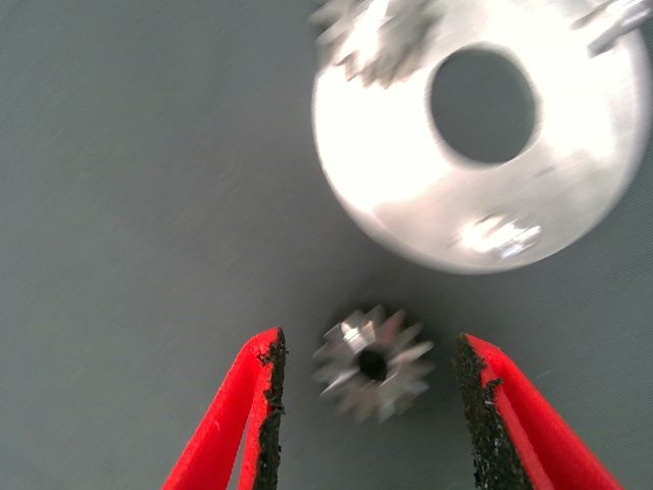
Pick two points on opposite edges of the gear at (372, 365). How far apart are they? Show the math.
Real span: about 4.7 cm
Endpoints: (330, 396), (419, 333)
Span in pixels = sqrt((419 - 330)^2 + (396 - 333)^2) = 109 px
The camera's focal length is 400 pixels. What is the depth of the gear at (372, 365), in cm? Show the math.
Depth = focal length * real span / span in pixels = 400 * 4.7 / 109 = 17.2 cm
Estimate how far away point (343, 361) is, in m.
0.170
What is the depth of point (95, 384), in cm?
16.9
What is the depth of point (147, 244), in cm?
16.8
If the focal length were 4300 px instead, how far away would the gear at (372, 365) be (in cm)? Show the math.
Depth = focal length * real span / span in pixels = 4300 * 4.7 / 109 = 185.4 cm
